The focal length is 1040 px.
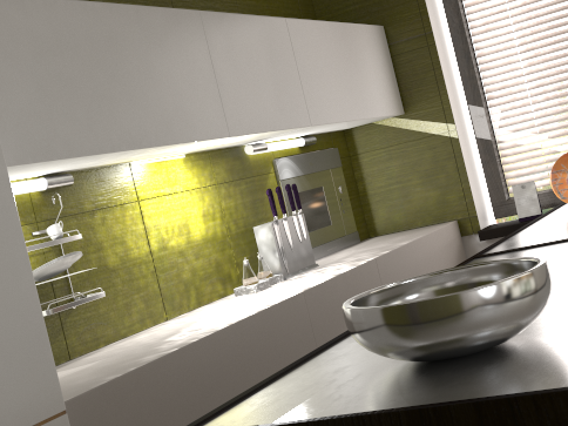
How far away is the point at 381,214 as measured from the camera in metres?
5.08

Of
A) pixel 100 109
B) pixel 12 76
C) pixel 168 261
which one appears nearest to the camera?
pixel 12 76

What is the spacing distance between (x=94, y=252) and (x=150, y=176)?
17.7 inches

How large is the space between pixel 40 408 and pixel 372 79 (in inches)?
111

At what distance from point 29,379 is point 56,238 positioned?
0.84 meters

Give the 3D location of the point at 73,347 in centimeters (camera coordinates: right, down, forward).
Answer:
(-62, 39, 305)

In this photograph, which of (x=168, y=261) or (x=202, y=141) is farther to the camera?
(x=168, y=261)

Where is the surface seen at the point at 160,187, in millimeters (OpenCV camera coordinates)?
(-431, -90, 3616)

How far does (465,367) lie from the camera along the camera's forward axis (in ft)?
4.70

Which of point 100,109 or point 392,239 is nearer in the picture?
point 100,109

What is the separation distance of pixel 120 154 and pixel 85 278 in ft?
1.42

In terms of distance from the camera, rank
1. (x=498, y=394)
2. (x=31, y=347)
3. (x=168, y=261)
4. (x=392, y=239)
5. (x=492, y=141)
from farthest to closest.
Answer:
(x=492, y=141), (x=392, y=239), (x=168, y=261), (x=31, y=347), (x=498, y=394)

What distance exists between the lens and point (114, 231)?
10.9ft

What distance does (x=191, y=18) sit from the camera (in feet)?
11.1

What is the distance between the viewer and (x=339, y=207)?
15.9 ft

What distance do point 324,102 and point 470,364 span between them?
2.79 meters

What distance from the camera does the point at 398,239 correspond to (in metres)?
4.57

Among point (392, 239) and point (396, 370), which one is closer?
point (396, 370)

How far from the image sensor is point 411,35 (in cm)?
490

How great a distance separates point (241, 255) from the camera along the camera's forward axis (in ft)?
13.1

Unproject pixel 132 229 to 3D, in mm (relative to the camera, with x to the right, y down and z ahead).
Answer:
(-500, 54, 3422)

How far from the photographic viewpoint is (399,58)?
4.94 meters

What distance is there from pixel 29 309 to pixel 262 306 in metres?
1.09
